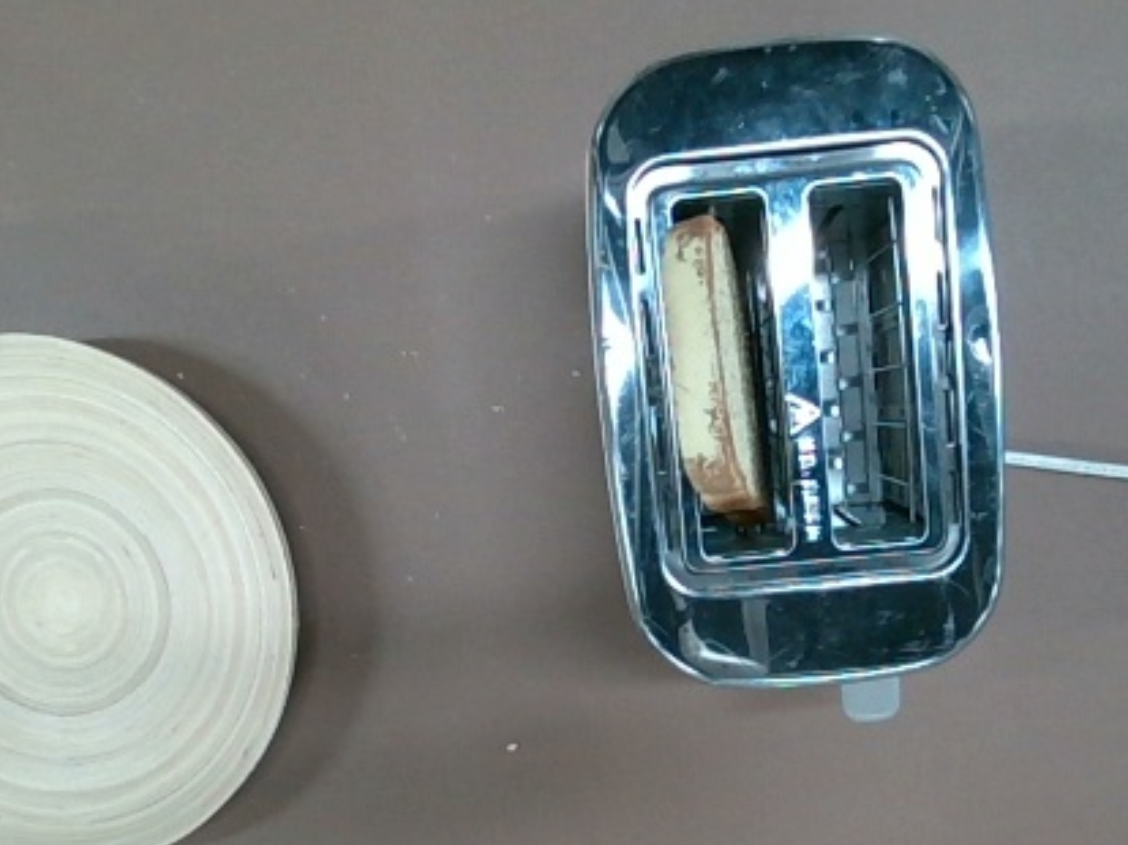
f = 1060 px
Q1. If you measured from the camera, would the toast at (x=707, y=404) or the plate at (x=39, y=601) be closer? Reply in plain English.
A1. Depth-wise, of the toast at (x=707, y=404) and the plate at (x=39, y=601), the nearer is the toast.

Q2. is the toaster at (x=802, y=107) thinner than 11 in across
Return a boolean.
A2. true

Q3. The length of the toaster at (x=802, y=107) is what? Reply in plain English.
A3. In real life, the toaster at (x=802, y=107) is about 9.5 in long.

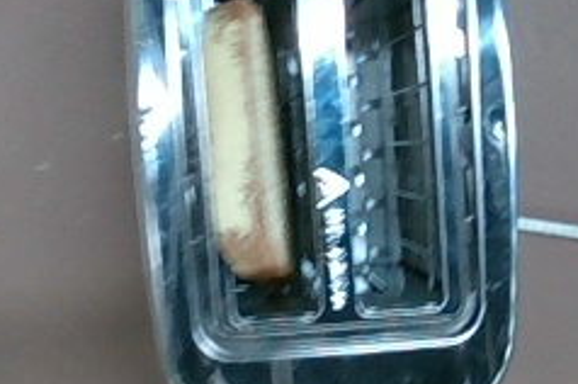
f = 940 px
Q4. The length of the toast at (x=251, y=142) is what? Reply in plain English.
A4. In real life, the toast at (x=251, y=142) is about 4.4 in long.

